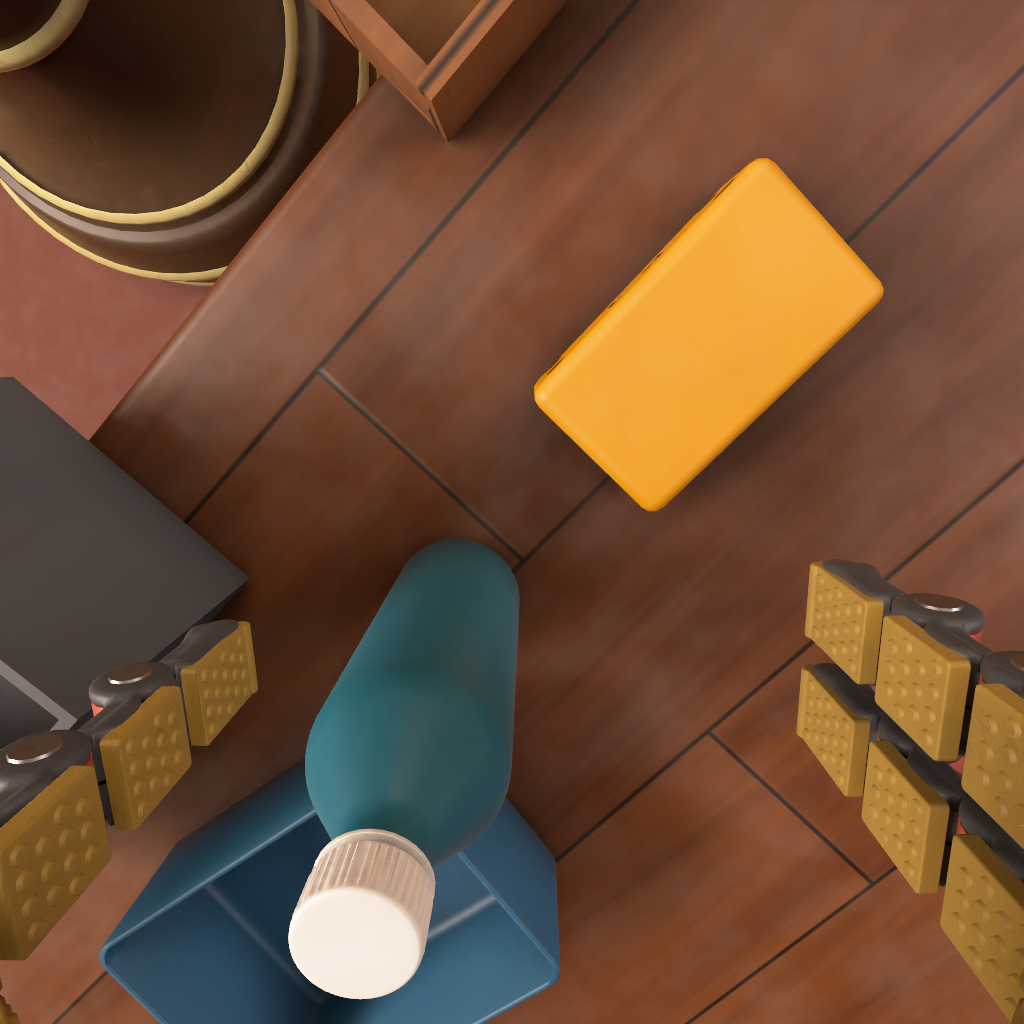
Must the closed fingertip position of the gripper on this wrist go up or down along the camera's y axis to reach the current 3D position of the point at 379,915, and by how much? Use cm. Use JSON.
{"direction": "down", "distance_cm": 4.7}

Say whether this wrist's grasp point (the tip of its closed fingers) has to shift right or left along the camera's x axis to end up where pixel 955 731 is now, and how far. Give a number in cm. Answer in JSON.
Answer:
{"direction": "right", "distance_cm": 6.8}

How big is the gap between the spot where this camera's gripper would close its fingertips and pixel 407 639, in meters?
0.058

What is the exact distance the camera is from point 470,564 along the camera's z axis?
28.8 centimetres

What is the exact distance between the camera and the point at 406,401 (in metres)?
0.310

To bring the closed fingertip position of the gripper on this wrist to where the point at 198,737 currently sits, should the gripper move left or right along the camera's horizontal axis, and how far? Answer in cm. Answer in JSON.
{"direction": "left", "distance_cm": 6.9}

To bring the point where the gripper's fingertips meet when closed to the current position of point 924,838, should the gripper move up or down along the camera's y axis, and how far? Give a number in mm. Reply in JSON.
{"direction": "down", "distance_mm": 22}

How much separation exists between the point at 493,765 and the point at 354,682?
4.5 cm

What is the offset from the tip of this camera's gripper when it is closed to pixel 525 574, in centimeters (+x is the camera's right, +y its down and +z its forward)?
(0.3, -0.4, 16.3)

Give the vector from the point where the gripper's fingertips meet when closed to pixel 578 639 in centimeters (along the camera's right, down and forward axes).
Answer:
(3.0, 2.9, 17.0)

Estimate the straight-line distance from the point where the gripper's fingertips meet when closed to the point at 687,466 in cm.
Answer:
12.8

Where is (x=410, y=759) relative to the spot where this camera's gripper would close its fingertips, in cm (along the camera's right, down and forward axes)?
(-2.9, 2.9, 0.6)

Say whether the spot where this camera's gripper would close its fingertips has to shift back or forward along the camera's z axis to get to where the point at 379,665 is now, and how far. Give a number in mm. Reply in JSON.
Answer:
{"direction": "forward", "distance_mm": 30}

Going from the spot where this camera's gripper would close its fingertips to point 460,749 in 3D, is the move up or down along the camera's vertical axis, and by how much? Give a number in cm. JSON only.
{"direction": "down", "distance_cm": 2.9}

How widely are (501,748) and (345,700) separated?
4.5cm

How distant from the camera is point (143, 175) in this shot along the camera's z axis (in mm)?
790

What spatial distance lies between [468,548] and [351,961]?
18.6cm

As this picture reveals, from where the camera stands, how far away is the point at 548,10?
0.859ft

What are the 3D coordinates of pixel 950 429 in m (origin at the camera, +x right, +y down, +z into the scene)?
(0.198, -0.037, 0.306)

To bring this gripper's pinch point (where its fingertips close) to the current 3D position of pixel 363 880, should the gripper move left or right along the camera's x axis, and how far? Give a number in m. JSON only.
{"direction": "left", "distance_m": 0.033}
